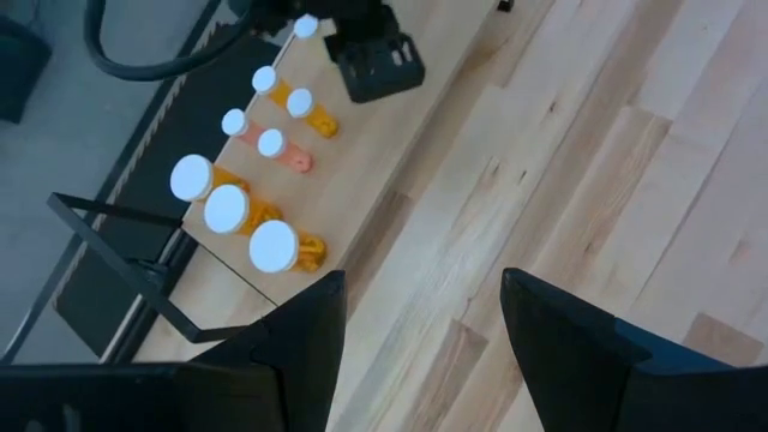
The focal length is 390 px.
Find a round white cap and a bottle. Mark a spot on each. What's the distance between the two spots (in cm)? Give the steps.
Round white cap: at (225, 215), depth ≈ 35.2 cm
Bottle: at (279, 149), depth ≈ 35.5 cm
Gap across the image ≈ 7.7 cm
Depth gap = 35.5 - 35.2 = 0.3 cm
Straight-line distance = √(gap across the image² + depth gap²) = √(7.7² + 0.3²) = 7.7 cm
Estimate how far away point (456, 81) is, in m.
0.430
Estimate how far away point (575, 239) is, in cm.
36.3
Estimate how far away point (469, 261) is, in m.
0.389
